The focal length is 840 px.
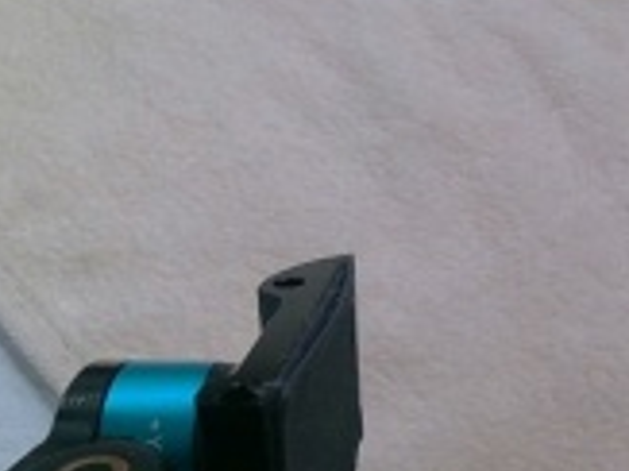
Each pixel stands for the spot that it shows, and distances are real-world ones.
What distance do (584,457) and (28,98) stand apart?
0.153 metres

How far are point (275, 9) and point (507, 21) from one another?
65 millimetres

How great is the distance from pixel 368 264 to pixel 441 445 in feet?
0.148

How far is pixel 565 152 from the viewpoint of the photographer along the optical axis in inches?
7.96

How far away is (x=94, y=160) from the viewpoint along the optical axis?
202 millimetres

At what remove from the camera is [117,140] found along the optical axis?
206mm

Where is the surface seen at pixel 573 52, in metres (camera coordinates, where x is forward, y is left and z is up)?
(0.230, -0.073, 0.052)

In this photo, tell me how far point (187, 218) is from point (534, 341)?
0.079m

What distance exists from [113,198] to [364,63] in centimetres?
7.5

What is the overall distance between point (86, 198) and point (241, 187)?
0.106 feet

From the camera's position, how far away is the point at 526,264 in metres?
0.178

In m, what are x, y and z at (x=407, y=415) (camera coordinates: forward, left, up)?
(0.154, -0.017, -0.033)

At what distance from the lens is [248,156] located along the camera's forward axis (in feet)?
0.663

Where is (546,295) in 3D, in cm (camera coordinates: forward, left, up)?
(17.2, -4.9, -1.3)

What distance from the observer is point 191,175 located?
198mm

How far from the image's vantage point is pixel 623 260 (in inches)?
7.01

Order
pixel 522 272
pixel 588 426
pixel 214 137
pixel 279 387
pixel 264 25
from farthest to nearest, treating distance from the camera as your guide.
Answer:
1. pixel 264 25
2. pixel 214 137
3. pixel 522 272
4. pixel 588 426
5. pixel 279 387

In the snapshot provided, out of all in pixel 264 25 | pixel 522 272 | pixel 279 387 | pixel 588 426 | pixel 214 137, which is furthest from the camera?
pixel 264 25

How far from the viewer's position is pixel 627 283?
0.174 metres

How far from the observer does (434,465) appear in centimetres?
14.7

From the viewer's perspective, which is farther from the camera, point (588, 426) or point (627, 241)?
point (627, 241)

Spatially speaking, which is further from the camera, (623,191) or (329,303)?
(623,191)

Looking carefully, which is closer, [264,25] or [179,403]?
[179,403]
